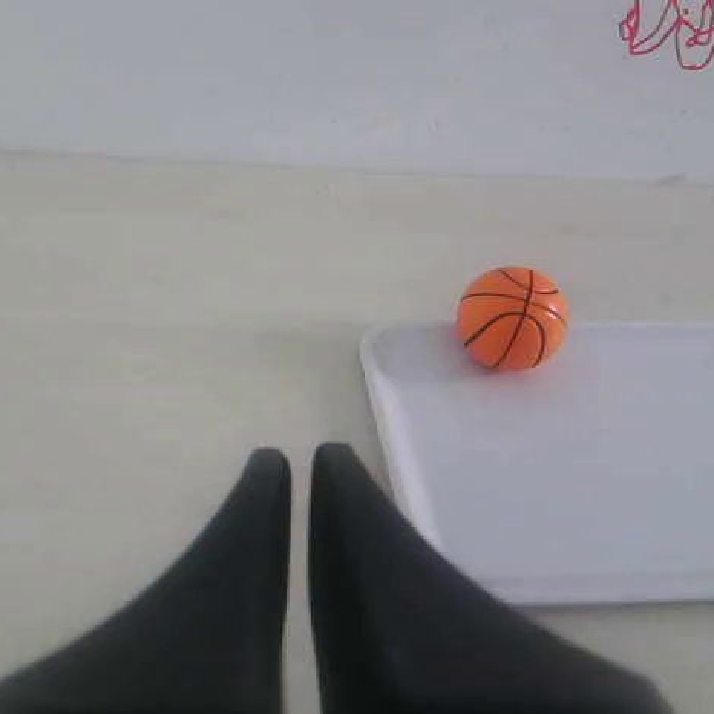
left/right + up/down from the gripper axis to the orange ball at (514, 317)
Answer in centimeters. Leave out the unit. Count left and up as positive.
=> -11.4, -6.3
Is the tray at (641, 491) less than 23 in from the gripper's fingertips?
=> yes
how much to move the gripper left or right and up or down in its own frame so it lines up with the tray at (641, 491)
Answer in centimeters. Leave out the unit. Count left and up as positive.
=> -16.4, -13.0
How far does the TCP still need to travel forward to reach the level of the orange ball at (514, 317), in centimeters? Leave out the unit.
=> 28.5
